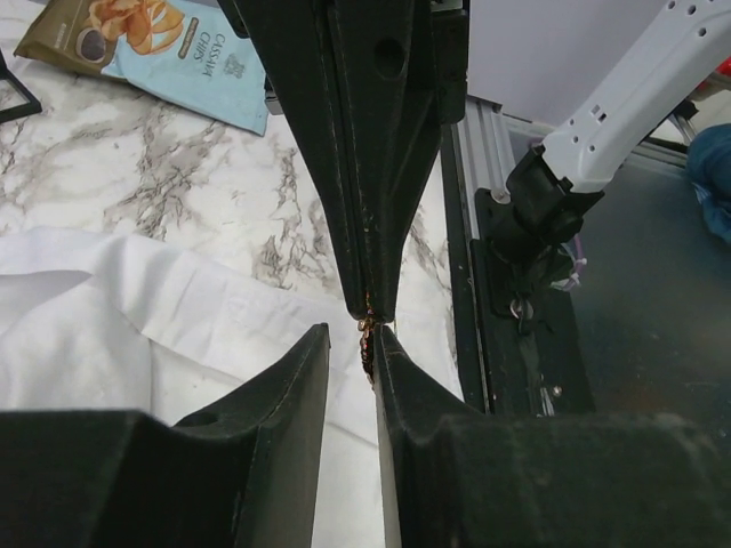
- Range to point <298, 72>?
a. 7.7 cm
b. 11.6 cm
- b
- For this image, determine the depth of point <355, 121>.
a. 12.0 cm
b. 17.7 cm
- a
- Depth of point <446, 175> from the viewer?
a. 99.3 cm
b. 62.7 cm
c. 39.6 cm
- b
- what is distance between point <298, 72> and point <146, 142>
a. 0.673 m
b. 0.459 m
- b
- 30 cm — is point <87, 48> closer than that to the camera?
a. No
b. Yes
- a
